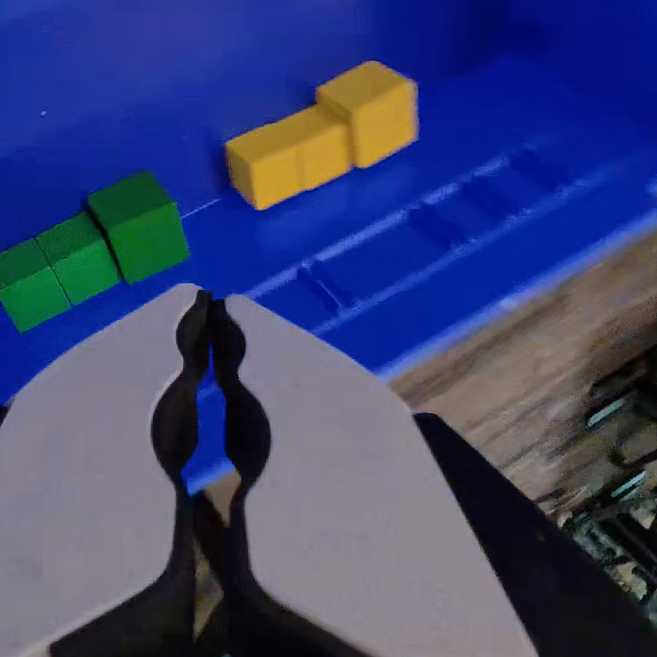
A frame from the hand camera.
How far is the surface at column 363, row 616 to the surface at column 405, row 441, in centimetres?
The distance is about 2.8cm.
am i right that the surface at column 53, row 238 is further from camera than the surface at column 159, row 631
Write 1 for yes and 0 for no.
1
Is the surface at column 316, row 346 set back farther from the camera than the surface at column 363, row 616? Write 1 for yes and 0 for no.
1
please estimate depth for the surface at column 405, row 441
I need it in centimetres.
Somewhere near 9.4cm.
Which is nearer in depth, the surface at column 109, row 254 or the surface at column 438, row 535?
That's the surface at column 438, row 535.
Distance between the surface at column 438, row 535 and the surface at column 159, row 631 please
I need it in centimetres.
Looks like 3.3cm.
